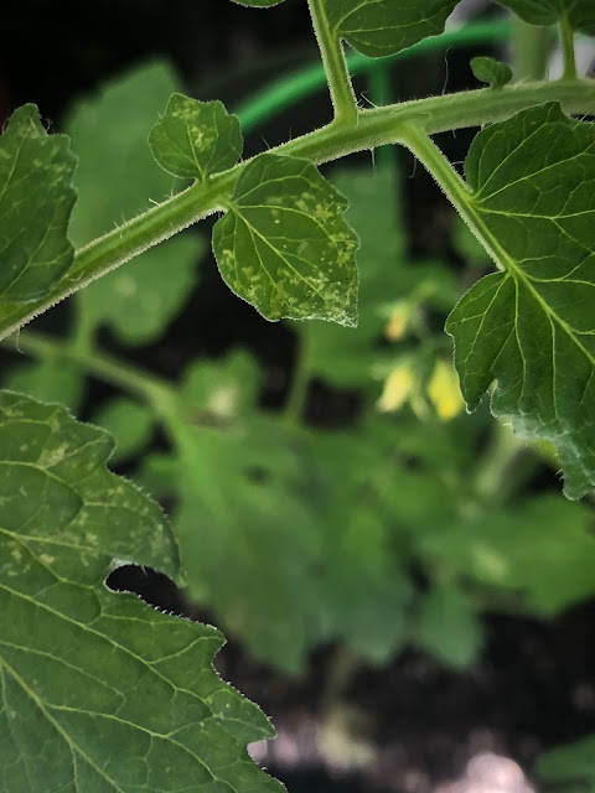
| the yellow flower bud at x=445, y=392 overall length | 0.013 m |
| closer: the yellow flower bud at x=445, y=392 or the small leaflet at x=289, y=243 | The small leaflet |
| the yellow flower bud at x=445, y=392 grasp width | 0.007 m |
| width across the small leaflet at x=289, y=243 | 0.019 m |
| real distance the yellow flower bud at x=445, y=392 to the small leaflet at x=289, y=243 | 0.103 m |
